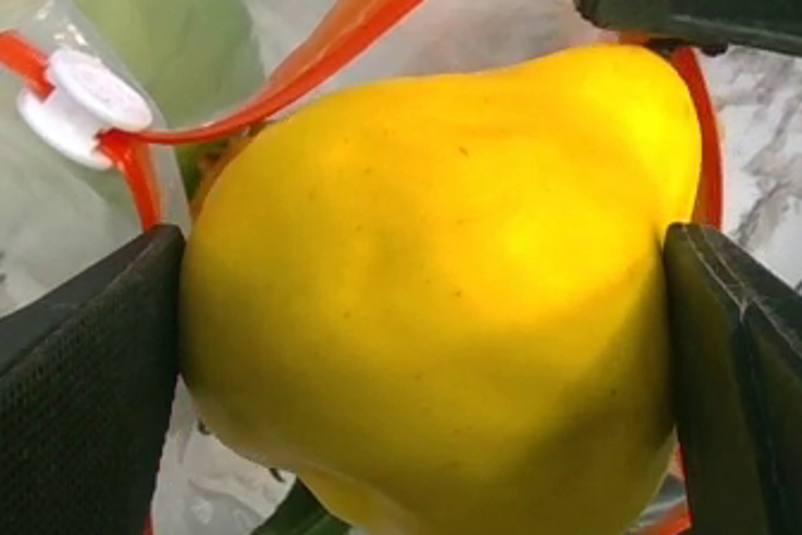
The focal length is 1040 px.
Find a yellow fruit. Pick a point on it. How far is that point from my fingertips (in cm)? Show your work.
Where the fingertips would meet: at (426, 247), depth: about 14.9 cm
Yellow fruit: at (428, 357), depth: about 11.8 cm
Forward = object depth - fingertip depth = 11.8 - 14.9 = -3.1 cm
Right of the fingertips: about 0.2 cm
Down from the fingertips: about 0.9 cm
Straight-line distance = sqrt(forward^2 + right^2 + down^2) = sqrt((-3.1)^2 + 0.2^2 + 0.9^2) = 3.2 cm
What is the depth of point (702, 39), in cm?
17.7
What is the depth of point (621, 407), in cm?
12.5
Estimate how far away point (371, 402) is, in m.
0.119
